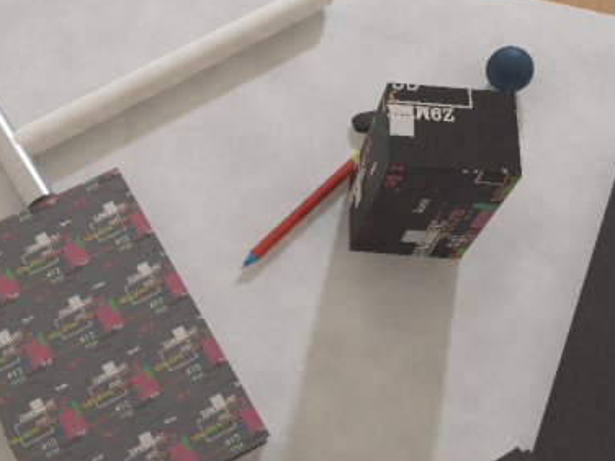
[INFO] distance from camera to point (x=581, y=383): 77.8 centimetres
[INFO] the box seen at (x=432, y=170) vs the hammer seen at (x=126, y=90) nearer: The box
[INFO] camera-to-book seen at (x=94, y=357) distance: 72.0 centimetres
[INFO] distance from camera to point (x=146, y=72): 81.9 centimetres
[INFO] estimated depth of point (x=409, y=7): 91.4 centimetres
